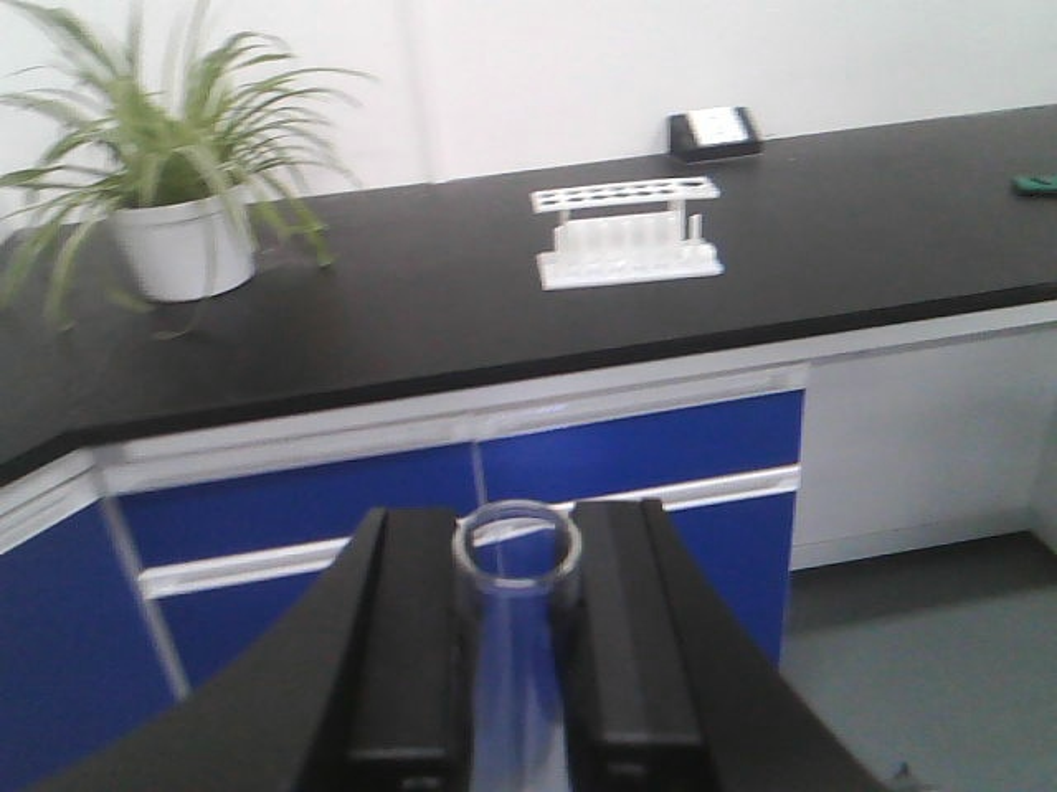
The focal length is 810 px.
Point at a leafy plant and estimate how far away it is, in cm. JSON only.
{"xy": [233, 119], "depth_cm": 103.0}
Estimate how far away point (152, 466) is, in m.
0.84
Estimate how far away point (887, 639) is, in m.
1.42
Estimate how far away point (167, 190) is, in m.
0.98
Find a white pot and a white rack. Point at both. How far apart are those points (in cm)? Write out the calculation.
White pot: pixel (185, 251), depth ≈ 99.7 cm
White rack: pixel (651, 246), depth ≈ 100.5 cm
Gap in the image plane ≈ 57.3 cm
Depth gap = 100.5 - 99.7 = 0.8 cm
Straight-line distance = √(gap in the image plane² + depth gap²) = √(57.3² + 0.8²) = 57.3 cm
